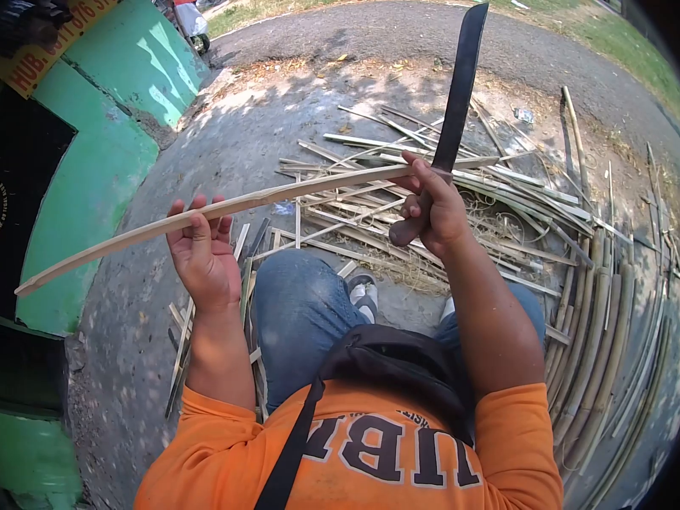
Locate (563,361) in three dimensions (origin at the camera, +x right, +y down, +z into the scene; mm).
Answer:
(776, 353, 591)

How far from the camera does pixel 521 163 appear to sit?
2.742 ft

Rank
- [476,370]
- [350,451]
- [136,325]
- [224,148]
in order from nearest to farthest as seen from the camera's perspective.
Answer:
[350,451], [476,370], [136,325], [224,148]

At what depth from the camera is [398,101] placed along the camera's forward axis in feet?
3.583

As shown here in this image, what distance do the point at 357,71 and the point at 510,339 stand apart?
148.8 cm

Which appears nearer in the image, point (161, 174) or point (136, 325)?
point (136, 325)

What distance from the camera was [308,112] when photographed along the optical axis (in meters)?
1.188

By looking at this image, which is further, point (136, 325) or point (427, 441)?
point (136, 325)

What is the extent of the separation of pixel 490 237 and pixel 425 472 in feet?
2.552

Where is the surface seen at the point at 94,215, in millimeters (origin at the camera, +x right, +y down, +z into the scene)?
(-1422, -243, 1003)

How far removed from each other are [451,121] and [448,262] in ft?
0.630

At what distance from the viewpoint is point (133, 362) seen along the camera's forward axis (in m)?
0.866

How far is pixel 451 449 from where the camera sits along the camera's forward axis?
21.6 cm

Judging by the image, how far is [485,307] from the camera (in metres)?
0.289

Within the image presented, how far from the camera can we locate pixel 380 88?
1146 mm

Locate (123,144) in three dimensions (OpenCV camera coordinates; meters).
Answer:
(-1.334, -0.710, 1.097)

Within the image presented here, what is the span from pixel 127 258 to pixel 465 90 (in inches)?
61.53

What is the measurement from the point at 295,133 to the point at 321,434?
3.972ft

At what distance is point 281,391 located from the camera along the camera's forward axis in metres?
0.426

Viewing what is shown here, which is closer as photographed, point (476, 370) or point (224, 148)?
point (476, 370)

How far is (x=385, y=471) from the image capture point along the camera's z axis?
0.199 metres

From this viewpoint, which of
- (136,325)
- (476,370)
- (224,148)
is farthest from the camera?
(224,148)

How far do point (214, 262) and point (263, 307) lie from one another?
0.628 ft
